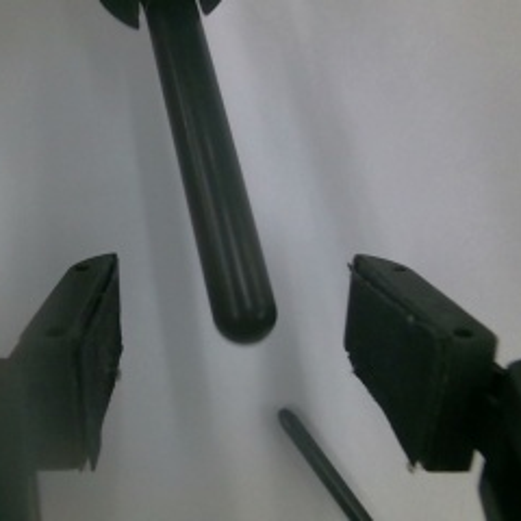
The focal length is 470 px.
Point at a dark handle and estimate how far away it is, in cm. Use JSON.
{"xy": [235, 276], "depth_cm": 8.2}
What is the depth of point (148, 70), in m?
0.169
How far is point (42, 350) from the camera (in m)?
0.067
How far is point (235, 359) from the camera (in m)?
0.153
